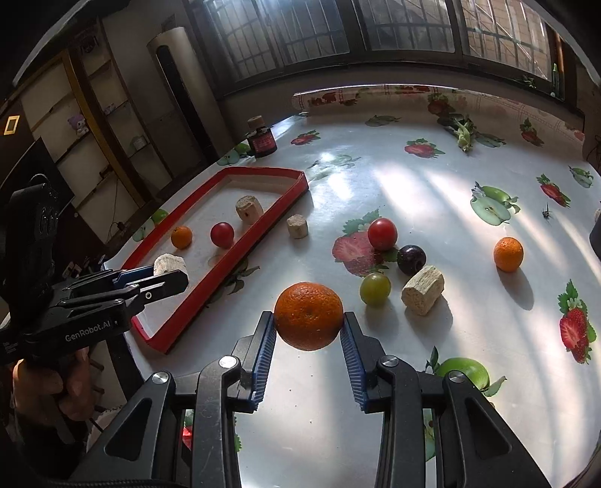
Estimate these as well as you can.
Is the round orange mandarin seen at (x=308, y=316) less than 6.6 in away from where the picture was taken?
yes

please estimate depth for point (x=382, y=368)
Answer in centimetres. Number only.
7.5

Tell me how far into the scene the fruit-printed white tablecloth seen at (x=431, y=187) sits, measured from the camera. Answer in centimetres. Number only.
27.1

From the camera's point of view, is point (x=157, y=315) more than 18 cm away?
yes

